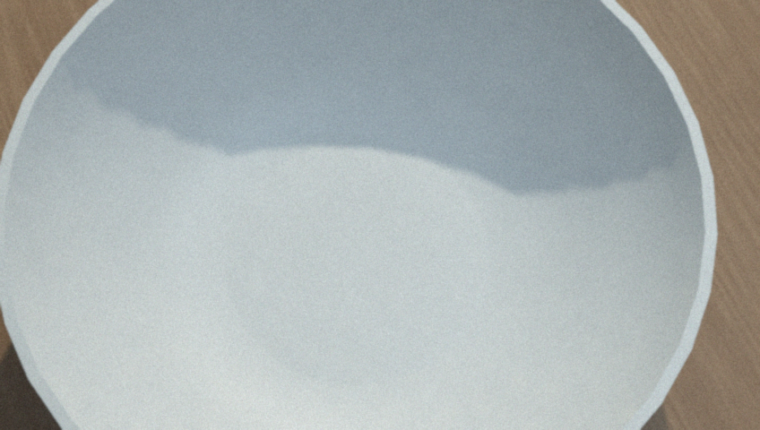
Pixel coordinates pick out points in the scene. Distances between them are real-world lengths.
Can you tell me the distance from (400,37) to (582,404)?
0.406 feet

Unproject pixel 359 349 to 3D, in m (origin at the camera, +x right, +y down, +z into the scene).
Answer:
(-0.006, 0.037, 0.353)

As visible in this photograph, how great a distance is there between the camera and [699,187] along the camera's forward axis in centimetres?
32.7

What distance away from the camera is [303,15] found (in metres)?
0.379

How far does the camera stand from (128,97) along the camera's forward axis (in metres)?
0.363

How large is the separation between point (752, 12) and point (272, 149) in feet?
0.515

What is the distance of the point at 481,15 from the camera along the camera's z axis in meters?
0.373

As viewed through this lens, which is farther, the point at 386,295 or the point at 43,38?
the point at 43,38

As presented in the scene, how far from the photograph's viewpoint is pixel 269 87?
1.250ft

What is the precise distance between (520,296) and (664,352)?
5.5 cm

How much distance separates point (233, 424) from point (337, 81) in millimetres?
109

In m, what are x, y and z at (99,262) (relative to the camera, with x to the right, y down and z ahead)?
(-0.076, 0.013, 0.348)

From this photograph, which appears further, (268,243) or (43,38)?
(43,38)

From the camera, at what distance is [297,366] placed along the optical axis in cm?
35.1

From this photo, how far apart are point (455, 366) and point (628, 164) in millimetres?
73

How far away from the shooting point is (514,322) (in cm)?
35.5

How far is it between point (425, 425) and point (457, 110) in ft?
0.315

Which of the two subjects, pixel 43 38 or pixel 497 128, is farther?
pixel 43 38

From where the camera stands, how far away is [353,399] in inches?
13.65

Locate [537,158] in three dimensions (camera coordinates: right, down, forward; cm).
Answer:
(4.5, -1.6, 37.0)

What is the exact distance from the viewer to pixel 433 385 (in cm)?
34.8
